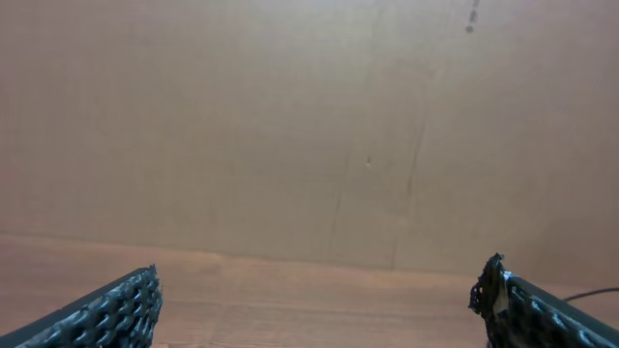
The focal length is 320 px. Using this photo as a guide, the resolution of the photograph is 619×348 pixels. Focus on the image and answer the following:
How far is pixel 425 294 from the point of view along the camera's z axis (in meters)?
0.599

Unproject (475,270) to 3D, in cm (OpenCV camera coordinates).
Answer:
(37.9, 21.9, 71.7)

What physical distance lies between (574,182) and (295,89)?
662 mm

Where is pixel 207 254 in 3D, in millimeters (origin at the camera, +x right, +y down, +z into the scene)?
(-202, 157, 615)

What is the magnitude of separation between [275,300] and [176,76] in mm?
424

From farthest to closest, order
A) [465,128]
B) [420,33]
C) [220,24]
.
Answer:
[465,128] → [420,33] → [220,24]

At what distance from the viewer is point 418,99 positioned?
2.053 ft

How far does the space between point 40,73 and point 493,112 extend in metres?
0.855

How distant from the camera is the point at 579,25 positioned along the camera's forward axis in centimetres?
63.8

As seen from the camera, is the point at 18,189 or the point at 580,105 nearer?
the point at 18,189

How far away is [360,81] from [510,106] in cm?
32.8

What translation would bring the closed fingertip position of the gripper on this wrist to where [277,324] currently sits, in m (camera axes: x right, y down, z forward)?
(-0.047, 0.183, 0.358)

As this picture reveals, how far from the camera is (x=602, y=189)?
71.9 cm

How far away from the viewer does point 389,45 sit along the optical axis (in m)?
0.599

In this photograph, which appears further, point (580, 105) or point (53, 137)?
point (580, 105)

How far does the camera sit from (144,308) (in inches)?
3.35

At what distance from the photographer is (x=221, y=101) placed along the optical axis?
57.8cm

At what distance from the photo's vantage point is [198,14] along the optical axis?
1.789 feet

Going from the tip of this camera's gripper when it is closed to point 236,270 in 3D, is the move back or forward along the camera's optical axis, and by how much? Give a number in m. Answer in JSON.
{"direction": "forward", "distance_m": 0.481}

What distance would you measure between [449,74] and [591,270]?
2.001 feet

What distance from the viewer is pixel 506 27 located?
0.620m

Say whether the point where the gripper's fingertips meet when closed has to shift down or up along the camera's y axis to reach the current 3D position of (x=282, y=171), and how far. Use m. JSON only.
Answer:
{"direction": "up", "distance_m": 0.040}

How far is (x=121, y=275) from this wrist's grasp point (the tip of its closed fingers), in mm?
527

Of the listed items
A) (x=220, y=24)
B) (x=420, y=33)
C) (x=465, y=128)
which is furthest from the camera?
(x=465, y=128)

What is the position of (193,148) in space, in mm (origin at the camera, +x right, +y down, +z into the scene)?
(-219, -50, 588)

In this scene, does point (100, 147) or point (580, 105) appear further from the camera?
point (580, 105)

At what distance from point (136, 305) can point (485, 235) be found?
0.768m
